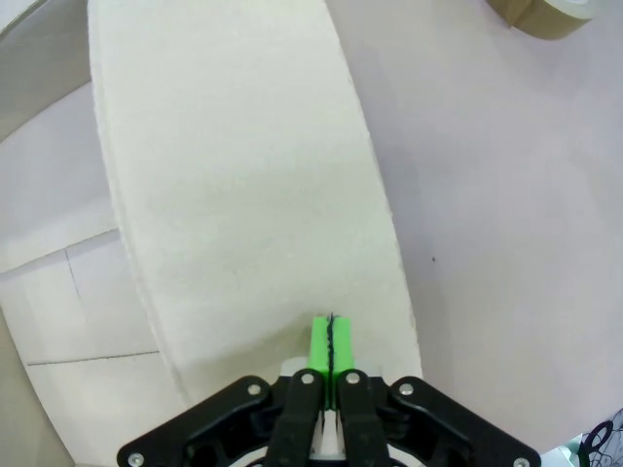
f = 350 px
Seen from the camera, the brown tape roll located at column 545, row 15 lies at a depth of 169 millimetres.
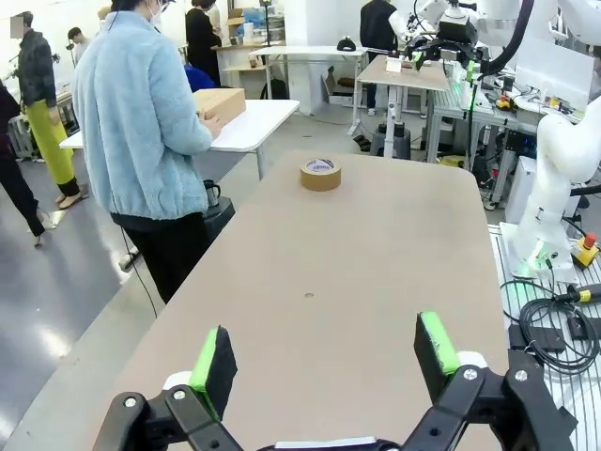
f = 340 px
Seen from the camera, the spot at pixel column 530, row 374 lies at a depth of 84 millimetres.
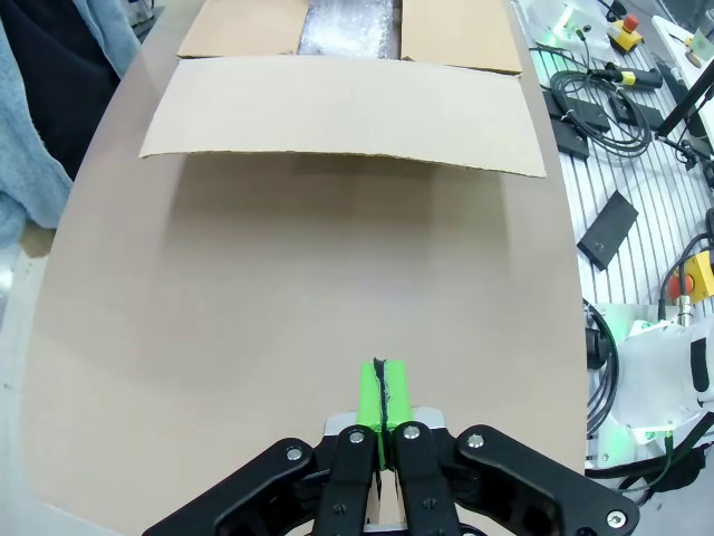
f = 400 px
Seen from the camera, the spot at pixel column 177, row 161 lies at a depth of 419 millimetres.
